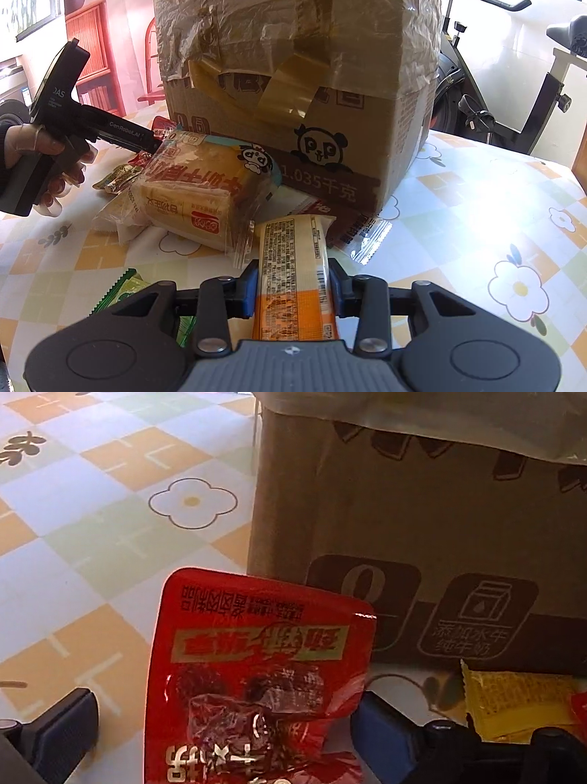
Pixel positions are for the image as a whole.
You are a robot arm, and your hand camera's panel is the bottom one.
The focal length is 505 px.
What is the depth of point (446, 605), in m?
0.153
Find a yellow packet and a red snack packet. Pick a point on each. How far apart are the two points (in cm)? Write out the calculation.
Yellow packet: pixel (517, 705), depth: about 15.6 cm
Red snack packet: pixel (259, 697), depth: about 14.1 cm
Difference across the image: about 9.7 cm
Depth difference = 15.6 - 14.1 = 1.5 cm
Straight-line distance = sqrt(difference across the image^2 + depth difference^2) = sqrt(9.7^2 + 1.5^2) = 9.8 cm
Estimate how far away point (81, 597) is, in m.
0.199
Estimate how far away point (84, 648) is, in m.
0.181
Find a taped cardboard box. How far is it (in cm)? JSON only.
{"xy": [467, 518], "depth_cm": 12.8}
